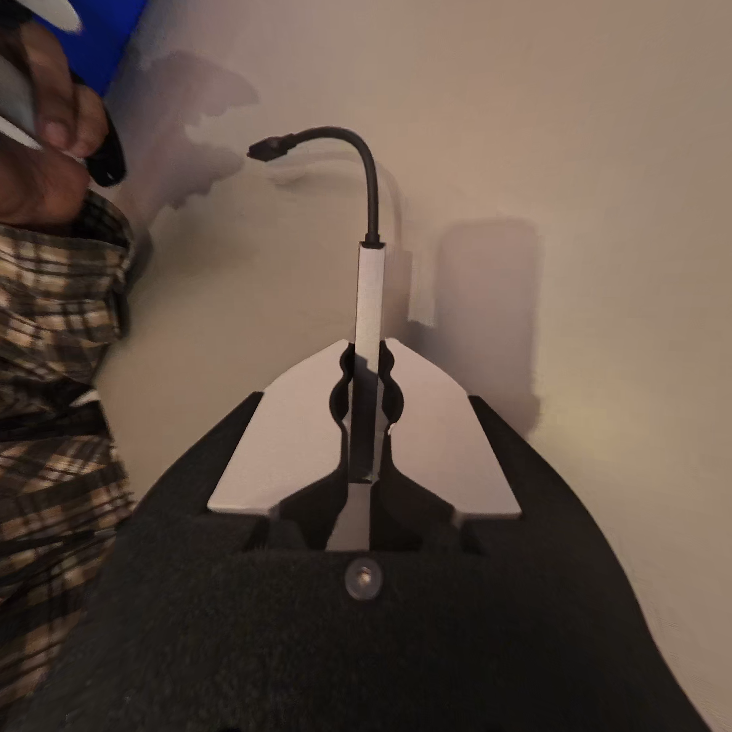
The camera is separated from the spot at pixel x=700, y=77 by 0.117 m.
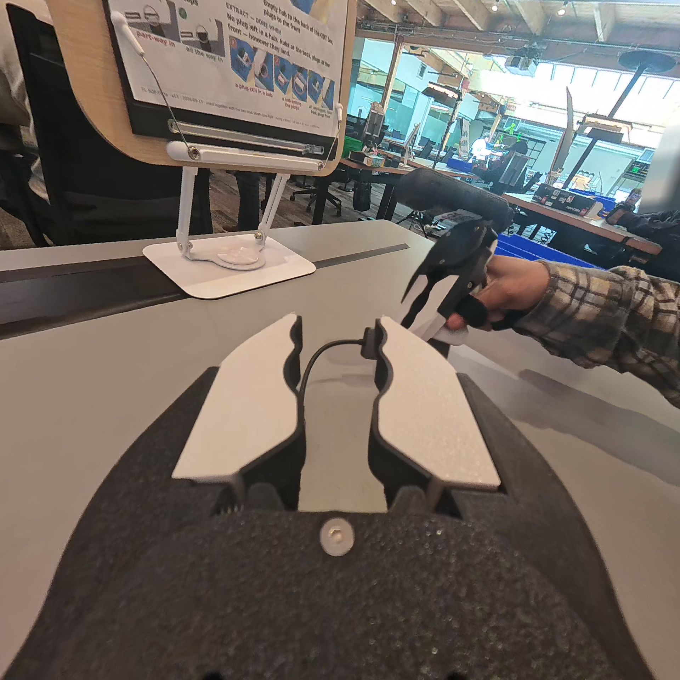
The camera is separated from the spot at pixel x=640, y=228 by 1.431 m.
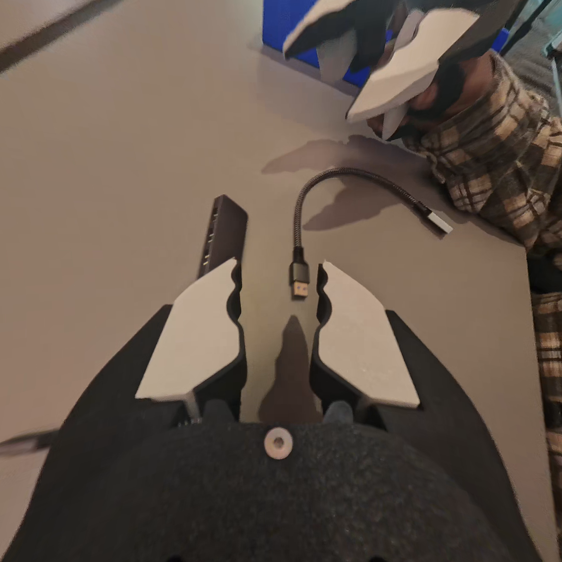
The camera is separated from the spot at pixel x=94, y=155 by 0.213 m.
